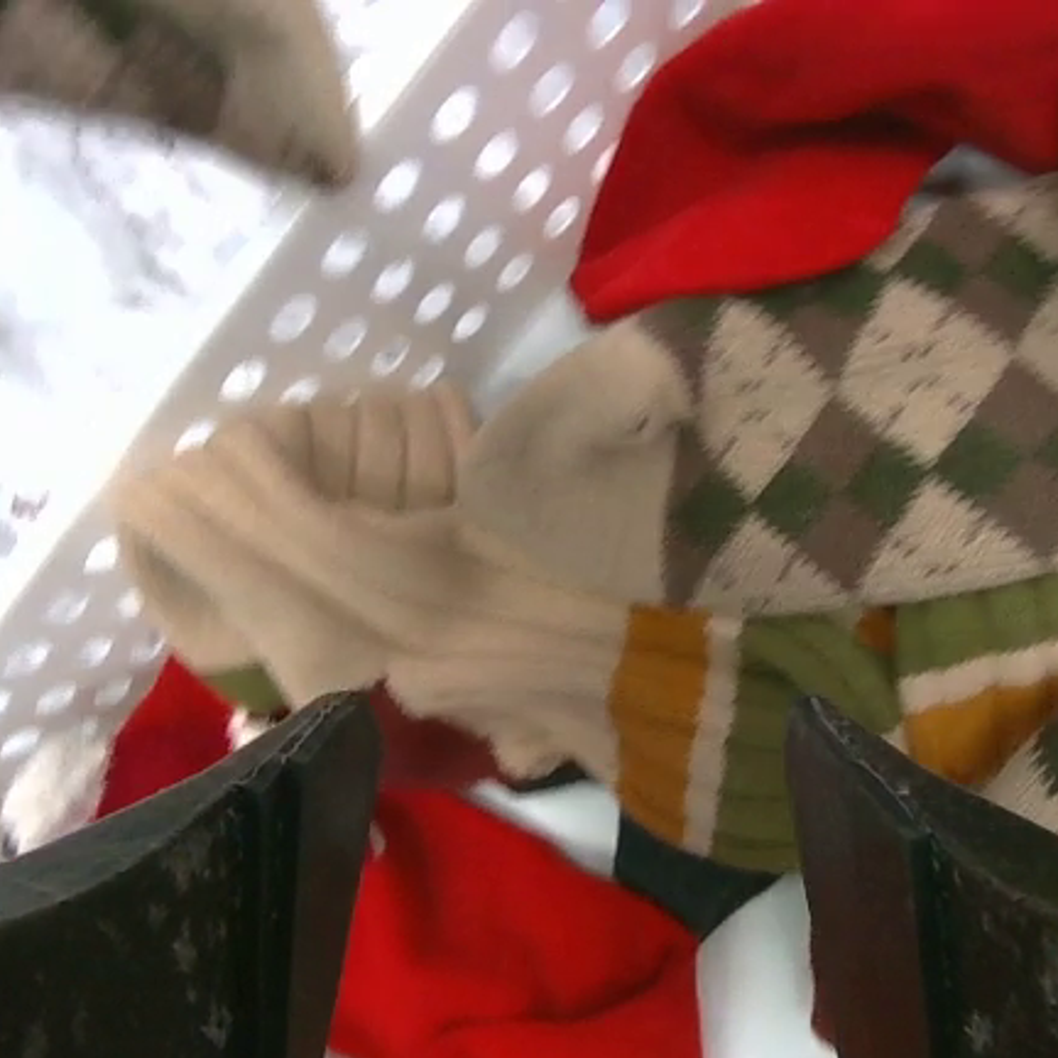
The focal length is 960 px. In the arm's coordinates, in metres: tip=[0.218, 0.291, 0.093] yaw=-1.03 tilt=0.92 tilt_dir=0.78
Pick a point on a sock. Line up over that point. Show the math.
Sock: pixel (907, 427)
Spot straight below the gripper: (634, 700)
Offset right in the image ≈ 0.049 m
Offset up in the image ≈ 0.047 m
Image right, in the arm's axes = (cos(yaw), sin(yaw)) = (cos(-1.03), sin(-1.03)) = (0.515, -0.857)
Image up, in the arm's axes = (-sin(yaw), cos(yaw)) = (0.857, 0.515)
Move = offset right * image right + offset up * image up = 0.049 * (0.515, -0.857) + 0.047 * (0.857, 0.515) = (0.066, -0.018) m
Goal = tip + move = (0.218, 0.291) + (0.066, -0.018) = (0.284, 0.273) m
Length of the move = sqrt(0.066^2 + (-0.018)^2) = 0.068 m
Already lined up (within 0.02 m)? 0.068 >= 0.02, so no
